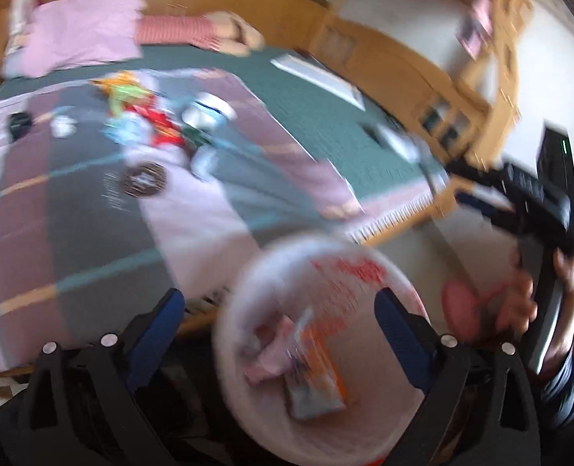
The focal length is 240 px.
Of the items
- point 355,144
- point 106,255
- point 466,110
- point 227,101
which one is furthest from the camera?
point 466,110

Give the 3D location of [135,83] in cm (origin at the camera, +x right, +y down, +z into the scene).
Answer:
(-30.1, -29.7, 34.4)

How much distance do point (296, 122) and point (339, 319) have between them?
525 mm

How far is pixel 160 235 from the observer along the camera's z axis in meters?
0.28

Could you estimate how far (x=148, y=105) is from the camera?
0.35m

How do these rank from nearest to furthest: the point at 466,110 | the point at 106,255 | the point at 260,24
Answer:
the point at 106,255
the point at 466,110
the point at 260,24

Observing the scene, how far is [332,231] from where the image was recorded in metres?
0.42

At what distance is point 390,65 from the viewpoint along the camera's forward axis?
1077 millimetres

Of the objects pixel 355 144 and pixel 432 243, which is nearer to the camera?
pixel 355 144

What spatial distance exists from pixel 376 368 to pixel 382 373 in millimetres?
13

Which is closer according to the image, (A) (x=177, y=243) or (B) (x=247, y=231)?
(A) (x=177, y=243)

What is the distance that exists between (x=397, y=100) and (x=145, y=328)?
1.49 m

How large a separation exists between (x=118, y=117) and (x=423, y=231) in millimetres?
1542

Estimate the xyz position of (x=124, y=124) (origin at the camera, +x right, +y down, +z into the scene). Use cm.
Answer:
(-28.8, -19.2, 32.8)

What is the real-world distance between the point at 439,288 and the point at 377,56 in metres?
1.39

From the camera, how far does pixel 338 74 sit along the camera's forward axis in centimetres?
137.7

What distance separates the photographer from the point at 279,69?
0.95m

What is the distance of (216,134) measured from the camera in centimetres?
44.6

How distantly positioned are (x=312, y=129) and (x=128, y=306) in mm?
626

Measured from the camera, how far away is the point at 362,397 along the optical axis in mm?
283

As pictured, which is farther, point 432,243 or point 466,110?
point 432,243

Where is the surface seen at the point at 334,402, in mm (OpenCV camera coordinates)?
(70, 242, 278)

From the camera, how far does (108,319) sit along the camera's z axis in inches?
7.82
